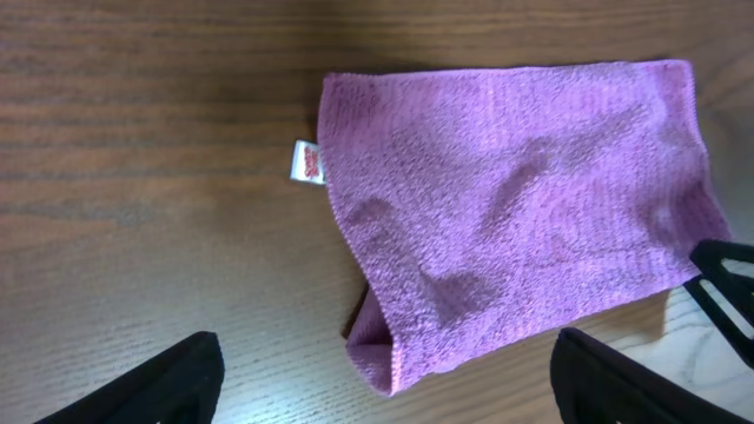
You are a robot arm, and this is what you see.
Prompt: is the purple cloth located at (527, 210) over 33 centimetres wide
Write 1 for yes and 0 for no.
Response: 0

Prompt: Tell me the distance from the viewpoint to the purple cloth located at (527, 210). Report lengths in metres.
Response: The purple cloth located at (527, 210) sits about 0.233 metres away.

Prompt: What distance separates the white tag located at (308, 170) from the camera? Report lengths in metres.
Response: It's roughly 0.202 metres from the lens.

